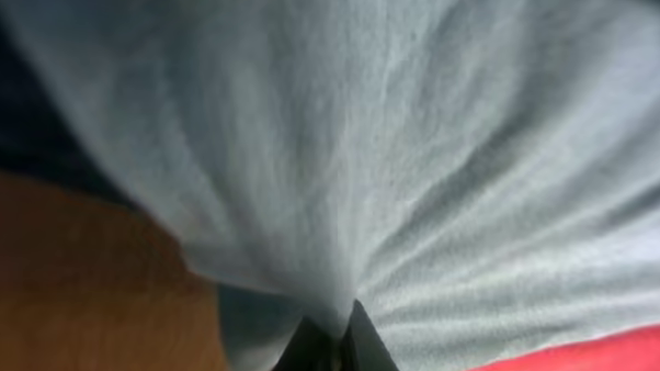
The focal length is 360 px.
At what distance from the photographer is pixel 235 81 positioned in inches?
3.45

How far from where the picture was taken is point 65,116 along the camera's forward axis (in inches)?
3.50

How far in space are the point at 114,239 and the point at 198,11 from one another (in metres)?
0.08

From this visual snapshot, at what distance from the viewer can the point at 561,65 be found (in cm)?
9.1

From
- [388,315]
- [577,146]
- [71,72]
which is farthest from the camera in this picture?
[388,315]

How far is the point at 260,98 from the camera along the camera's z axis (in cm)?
9.0

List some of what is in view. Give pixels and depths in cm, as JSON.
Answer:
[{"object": "pale grey-blue T-shirt", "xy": [427, 155], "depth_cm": 10.2}]

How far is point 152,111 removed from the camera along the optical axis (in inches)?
3.57

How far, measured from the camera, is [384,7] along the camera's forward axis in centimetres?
8.1

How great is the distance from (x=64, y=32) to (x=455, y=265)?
12.5 centimetres

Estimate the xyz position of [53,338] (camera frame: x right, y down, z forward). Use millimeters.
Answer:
(-112, 62, 144)

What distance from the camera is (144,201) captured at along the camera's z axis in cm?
10.4

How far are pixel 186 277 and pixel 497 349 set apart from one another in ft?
0.42

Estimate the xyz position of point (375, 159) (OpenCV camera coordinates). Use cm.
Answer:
(1.3, -0.7, 10.1)

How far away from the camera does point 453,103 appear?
9.5 cm

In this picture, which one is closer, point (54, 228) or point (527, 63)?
point (527, 63)

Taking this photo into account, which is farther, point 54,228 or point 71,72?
point 54,228
